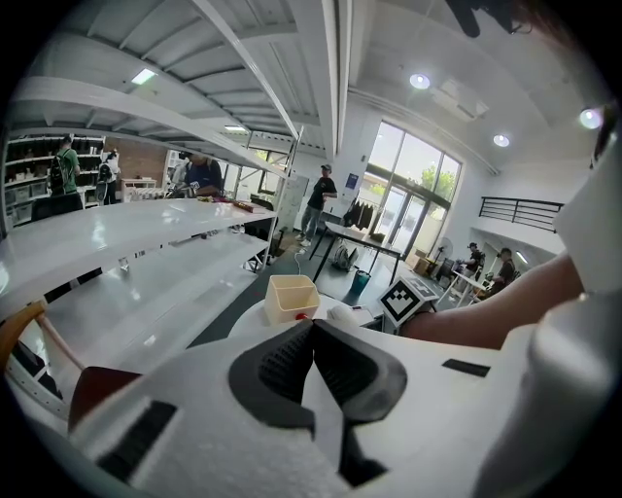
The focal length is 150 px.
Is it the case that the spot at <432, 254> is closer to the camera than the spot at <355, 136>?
no

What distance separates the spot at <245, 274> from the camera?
164 cm

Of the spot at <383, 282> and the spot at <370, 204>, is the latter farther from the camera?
yes

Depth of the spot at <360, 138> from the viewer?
394 cm

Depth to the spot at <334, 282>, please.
213 cm

